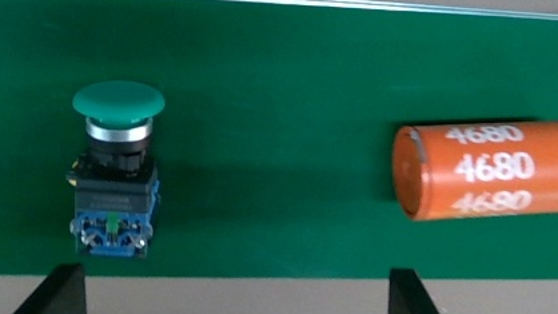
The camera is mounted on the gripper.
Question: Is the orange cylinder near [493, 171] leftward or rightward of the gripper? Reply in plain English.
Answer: For the orange cylinder near [493, 171], it's right.

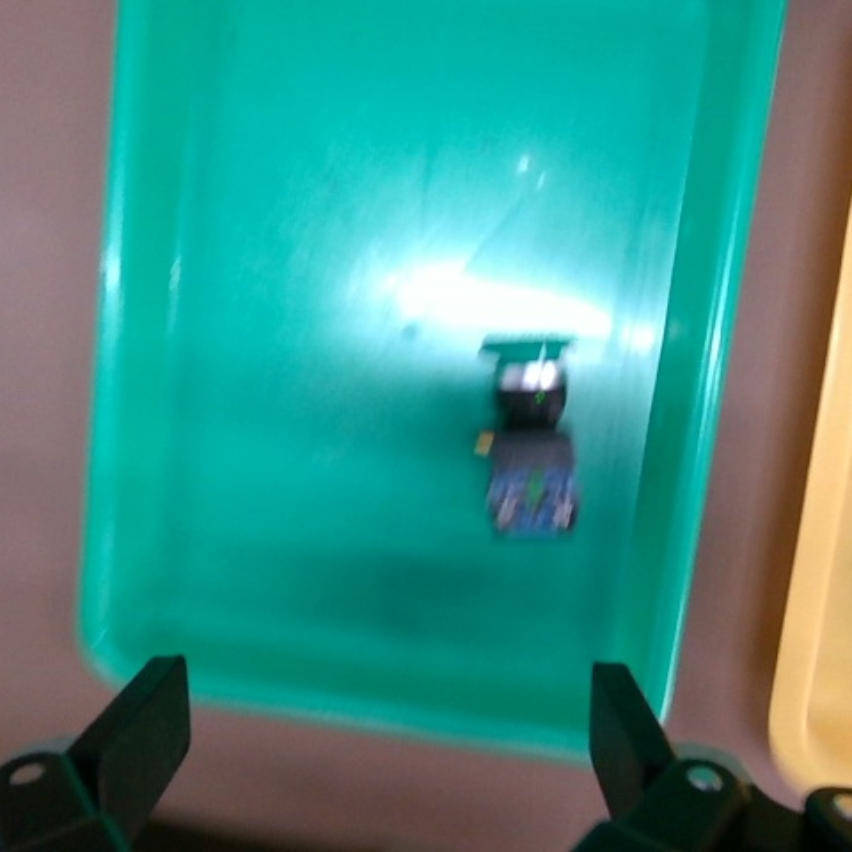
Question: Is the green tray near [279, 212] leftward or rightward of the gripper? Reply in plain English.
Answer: For the green tray near [279, 212], it's left.

